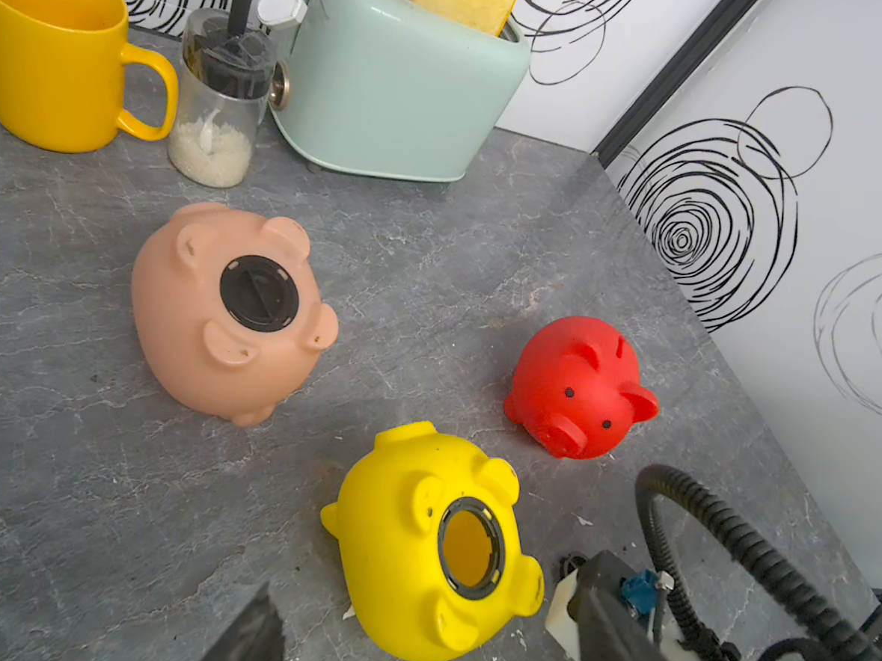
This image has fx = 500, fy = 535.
If I exchange the positions of the pale pink piggy bank at (236, 324) and the red piggy bank at (580, 398), which way does the pale pink piggy bank at (236, 324) travel in this photo, left or right?
Options: right | left
right
Sweeping across the image from its left edge, which of the pale pink piggy bank at (236, 324) or the red piggy bank at (580, 398) would the gripper draw level with first?
Options: the pale pink piggy bank | the red piggy bank
the pale pink piggy bank
Suppose the red piggy bank at (580, 398) and the pale pink piggy bank at (236, 324) were aligned directly in front of the lens, one behind the other. Which would be hidden, the red piggy bank at (580, 398) or the pale pink piggy bank at (236, 324)?
Options: the red piggy bank | the pale pink piggy bank
the red piggy bank
